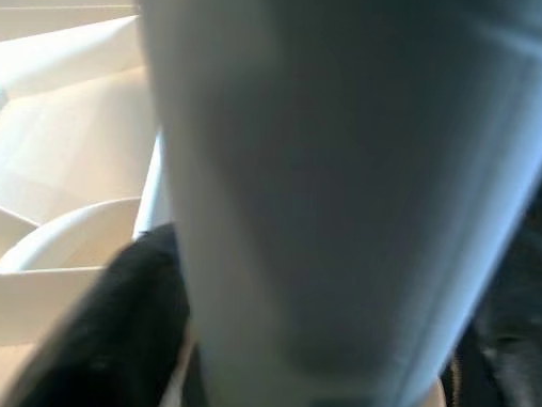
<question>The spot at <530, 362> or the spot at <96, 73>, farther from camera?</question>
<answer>the spot at <96, 73></answer>
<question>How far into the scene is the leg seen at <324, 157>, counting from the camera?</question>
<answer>5.3 cm</answer>
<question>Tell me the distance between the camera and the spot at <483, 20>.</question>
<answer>4.6 cm</answer>
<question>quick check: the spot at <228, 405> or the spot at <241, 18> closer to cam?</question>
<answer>the spot at <241, 18></answer>
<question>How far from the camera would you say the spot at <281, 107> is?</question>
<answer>5.2 cm</answer>
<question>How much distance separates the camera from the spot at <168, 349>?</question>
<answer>6.9 cm</answer>
